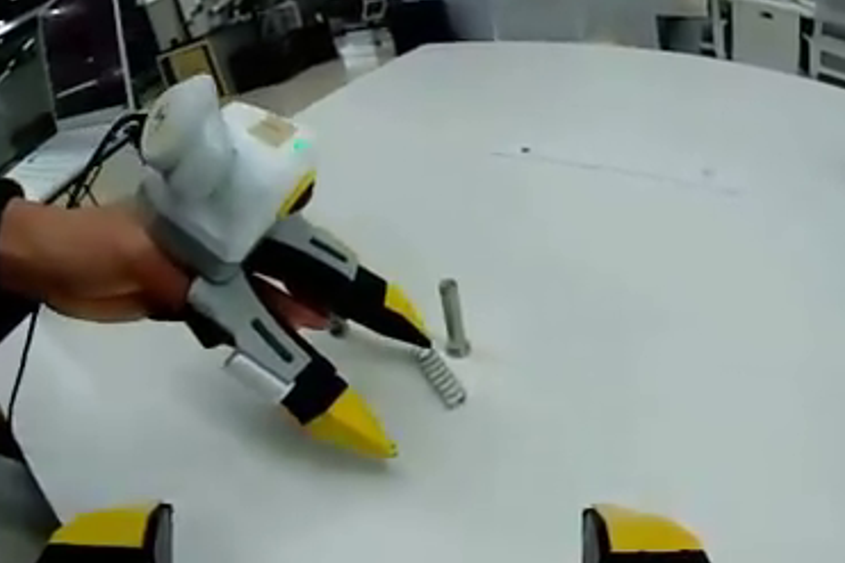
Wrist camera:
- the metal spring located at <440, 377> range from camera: 305 millimeters
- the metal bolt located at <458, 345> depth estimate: 317 millimeters
